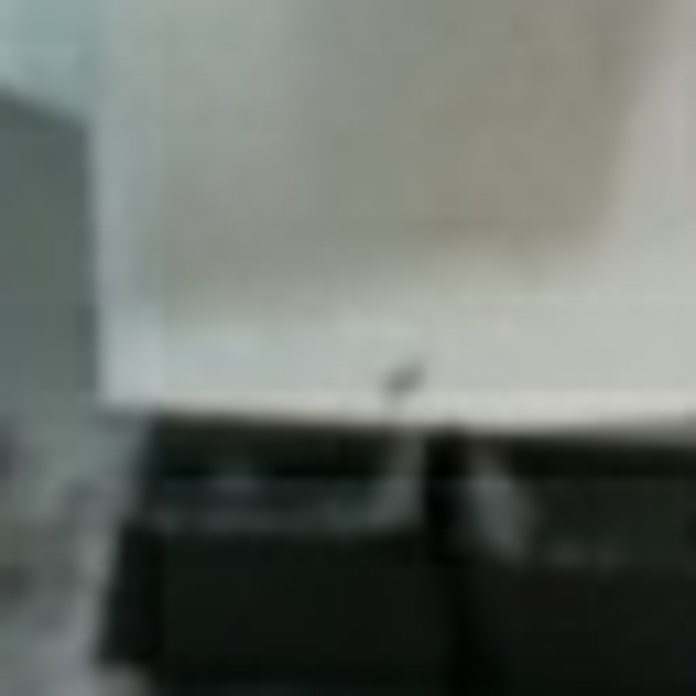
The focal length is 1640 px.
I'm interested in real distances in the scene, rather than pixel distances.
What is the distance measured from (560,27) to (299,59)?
0.036 feet

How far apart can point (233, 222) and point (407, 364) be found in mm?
10

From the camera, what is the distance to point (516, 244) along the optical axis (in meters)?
0.07

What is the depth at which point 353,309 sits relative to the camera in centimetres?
7.4

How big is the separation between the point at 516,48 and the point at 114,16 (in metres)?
0.02

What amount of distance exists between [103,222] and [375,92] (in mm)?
14

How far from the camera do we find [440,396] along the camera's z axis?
7.5 centimetres

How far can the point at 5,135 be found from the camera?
0.10m

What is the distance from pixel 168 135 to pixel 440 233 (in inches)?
0.49

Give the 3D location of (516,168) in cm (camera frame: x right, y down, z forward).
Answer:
(0.7, -0.8, 6.9)

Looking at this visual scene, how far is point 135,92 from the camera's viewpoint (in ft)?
0.23

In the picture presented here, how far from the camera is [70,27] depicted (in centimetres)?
7.2

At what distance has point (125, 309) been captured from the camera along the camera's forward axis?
7.4cm

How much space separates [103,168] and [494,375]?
0.065ft

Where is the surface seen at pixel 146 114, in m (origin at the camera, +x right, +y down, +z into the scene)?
(-0.009, -0.010, 0.071)

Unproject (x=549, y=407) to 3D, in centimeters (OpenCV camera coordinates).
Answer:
(0.9, 0.3, 7.5)

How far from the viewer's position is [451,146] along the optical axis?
69 millimetres

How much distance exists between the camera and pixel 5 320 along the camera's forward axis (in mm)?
104
